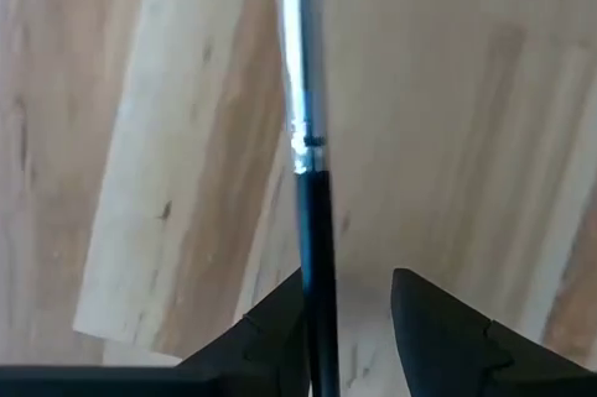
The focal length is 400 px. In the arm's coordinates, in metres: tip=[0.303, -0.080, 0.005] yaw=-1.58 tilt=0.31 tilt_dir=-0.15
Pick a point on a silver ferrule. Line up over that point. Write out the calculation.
Silver ferrule: pixel (311, 84)
Spot straight below the gripper: (358, 284)
Error right in the picture: about -0.013 m
Error up in the picture: about 0.055 m
Picture right, in the arm's axes = (cos(yaw), sin(yaw)) = (cos(-1.58), sin(-1.58)) = (-0.009, -1.000)
Picture up, in the arm's axes = (-sin(yaw), cos(yaw)) = (1.000, -0.009)
Move = error right * picture right + error up * picture up = -0.013 * (-0.009, -1.000) + 0.055 * (1.000, -0.009) = (0.055, 0.013) m
Goal = tip + move = (0.303, -0.080) + (0.055, 0.013) = (0.358, -0.067) m
Length of the move = sqrt(0.055^2 + 0.013^2) = 0.057 m
Lined up before moving (within 0.02 m)? 0.057 >= 0.02, so no
